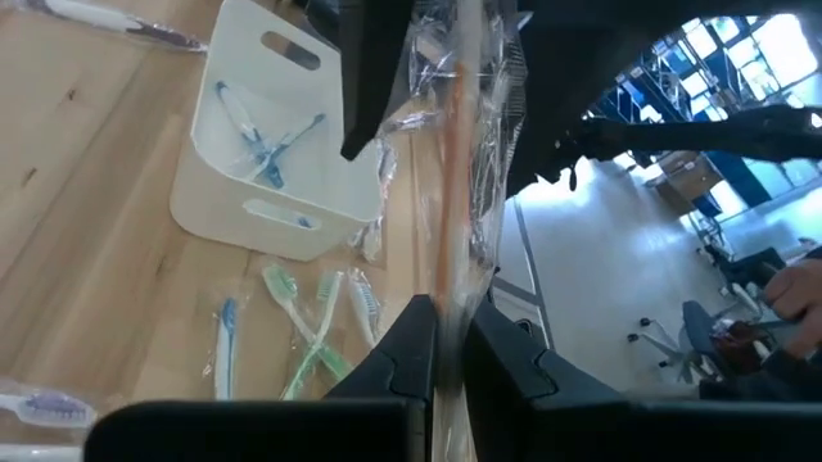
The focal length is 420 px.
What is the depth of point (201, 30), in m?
0.411
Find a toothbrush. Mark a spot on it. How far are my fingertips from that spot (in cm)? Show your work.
Where the fingertips would meet: at (452, 307), depth ≈ 11.0 cm
Toothbrush: at (49, 410), depth ≈ 20.2 cm
Forward = object depth - fingertip depth = 20.2 - 11.0 = 9.2 cm
Right of the fingertips ≈ -18.9 cm
Down from the fingertips ≈ 6.7 cm
Total distance = √(forward² + right² + down²) = √(9.2² + (-18.9)² + 6.7²) = 22.1 cm
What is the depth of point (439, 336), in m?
0.088
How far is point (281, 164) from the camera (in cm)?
38.1
